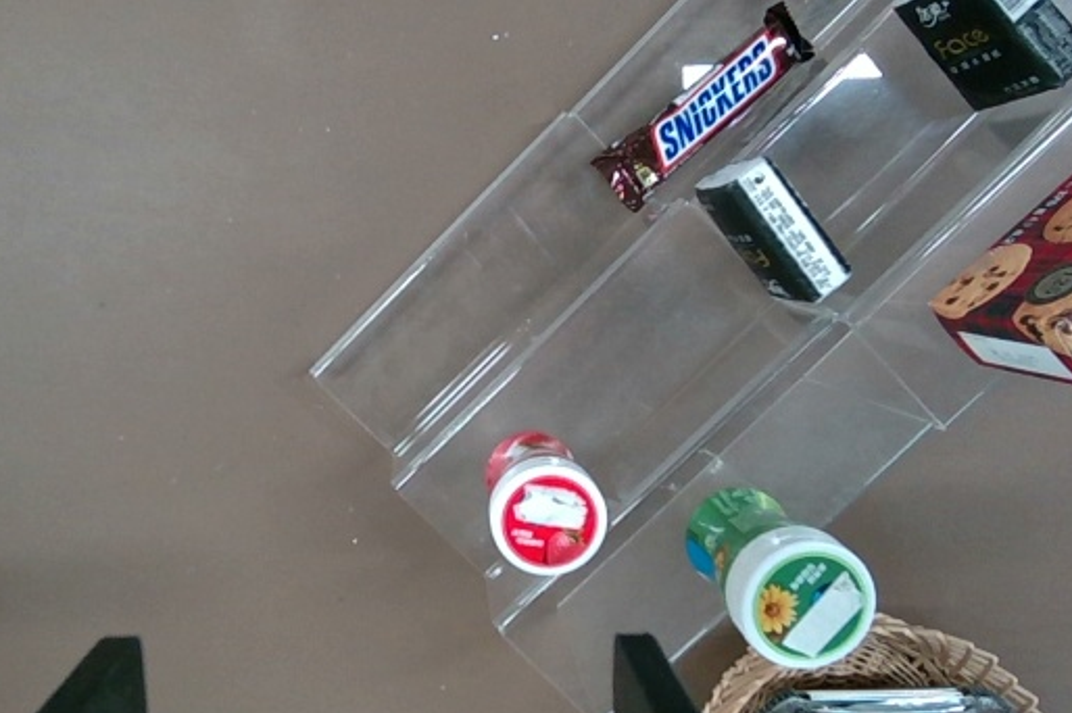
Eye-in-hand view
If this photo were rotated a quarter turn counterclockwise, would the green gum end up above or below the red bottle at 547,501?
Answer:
Above
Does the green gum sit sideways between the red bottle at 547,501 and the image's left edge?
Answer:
No
